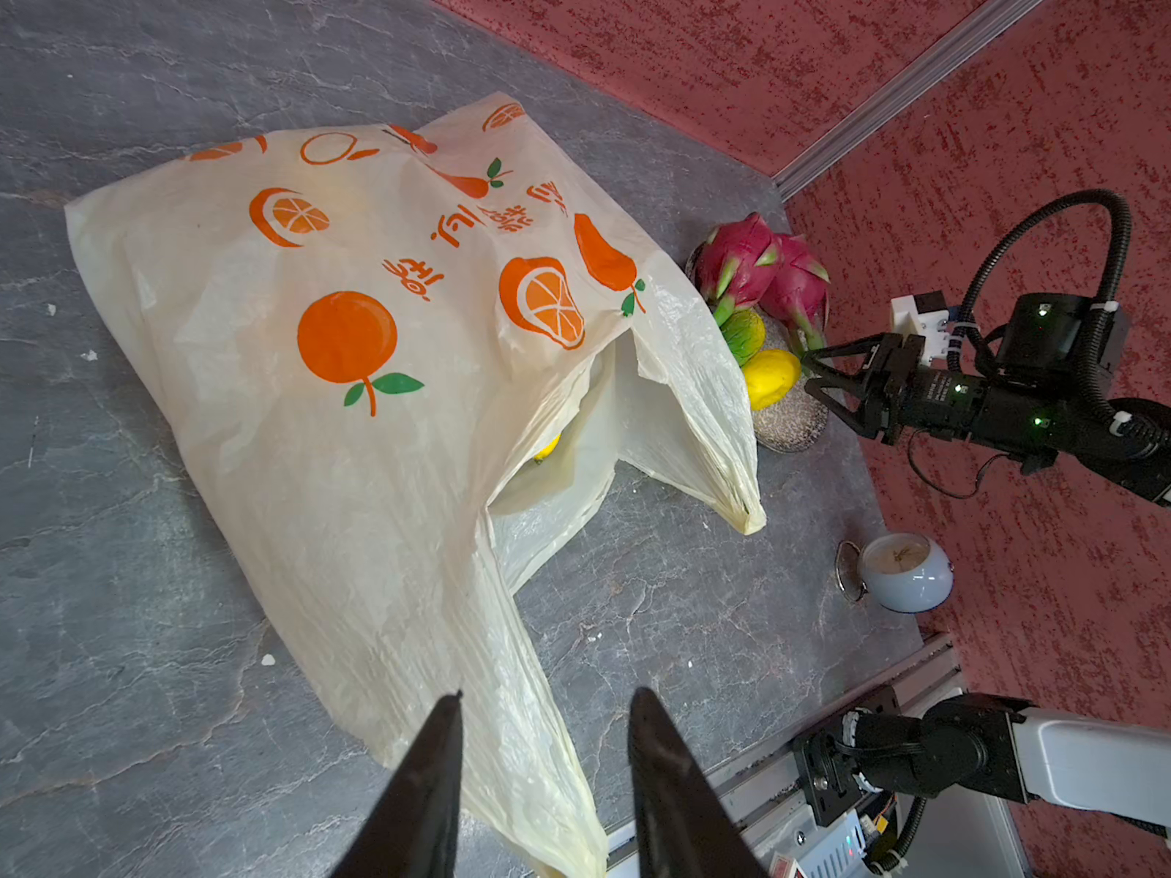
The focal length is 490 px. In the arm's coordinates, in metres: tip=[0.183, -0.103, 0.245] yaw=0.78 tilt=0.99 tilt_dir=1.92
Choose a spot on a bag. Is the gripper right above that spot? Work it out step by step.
Bag: pixel (383, 303)
Spot straight below the gripper: (387, 685)
Offset right in the image ≈ -0.019 m
Offset up in the image ≈ 0.151 m
Image right, in the arm's axes = (cos(yaw), sin(yaw)) = (cos(0.78), sin(0.78)) = (0.711, 0.703)
Image up, in the arm's axes = (-sin(yaw), cos(yaw)) = (-0.703, 0.711)
Move = offset right · image right + offset up · image up = -0.019 · (0.711, 0.703) + 0.151 · (-0.703, 0.711) = (-0.120, 0.094) m
Target = tip + move = (0.183, -0.103) + (-0.120, 0.094) = (0.063, -0.009) m
Length of the move = √((-0.120)² + 0.094²) = 0.152 m
Lined up (within 0.02 m)? 0.152 ≥ 0.02, so no
